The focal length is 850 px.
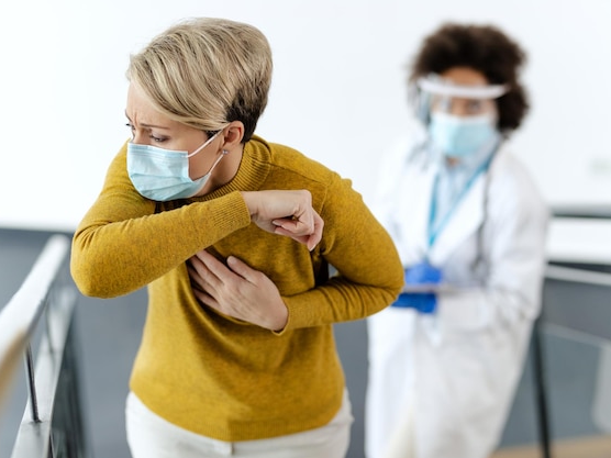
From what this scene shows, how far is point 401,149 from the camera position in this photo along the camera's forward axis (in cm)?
193

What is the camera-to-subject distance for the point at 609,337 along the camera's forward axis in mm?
2440

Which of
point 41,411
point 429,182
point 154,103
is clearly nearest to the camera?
point 154,103

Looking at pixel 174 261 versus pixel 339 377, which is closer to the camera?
pixel 174 261

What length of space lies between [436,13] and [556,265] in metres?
0.85

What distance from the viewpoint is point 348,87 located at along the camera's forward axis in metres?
2.04

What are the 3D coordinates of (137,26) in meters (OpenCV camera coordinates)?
(-0.20, -0.24, 0.99)

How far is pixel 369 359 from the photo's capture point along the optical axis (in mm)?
2006

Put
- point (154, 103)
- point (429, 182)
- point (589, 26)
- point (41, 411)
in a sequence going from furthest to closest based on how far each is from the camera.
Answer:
point (589, 26) → point (429, 182) → point (41, 411) → point (154, 103)

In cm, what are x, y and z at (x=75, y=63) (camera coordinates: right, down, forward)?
(-28, -20, 104)

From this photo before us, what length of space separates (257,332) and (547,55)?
1.80 m

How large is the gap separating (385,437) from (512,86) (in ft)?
2.89

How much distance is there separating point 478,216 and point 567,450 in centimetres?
102

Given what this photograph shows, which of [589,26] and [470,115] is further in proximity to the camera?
[589,26]

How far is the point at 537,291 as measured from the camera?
1.97m

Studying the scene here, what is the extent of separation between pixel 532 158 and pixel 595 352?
1.98 feet

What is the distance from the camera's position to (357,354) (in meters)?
1.98

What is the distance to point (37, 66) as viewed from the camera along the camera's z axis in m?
1.07

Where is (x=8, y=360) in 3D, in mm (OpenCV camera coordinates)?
(-236, 105, 671)

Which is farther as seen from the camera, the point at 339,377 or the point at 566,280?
the point at 566,280

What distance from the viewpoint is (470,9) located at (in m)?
2.41

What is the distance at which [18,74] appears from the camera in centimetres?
108

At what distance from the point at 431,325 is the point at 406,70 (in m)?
0.68
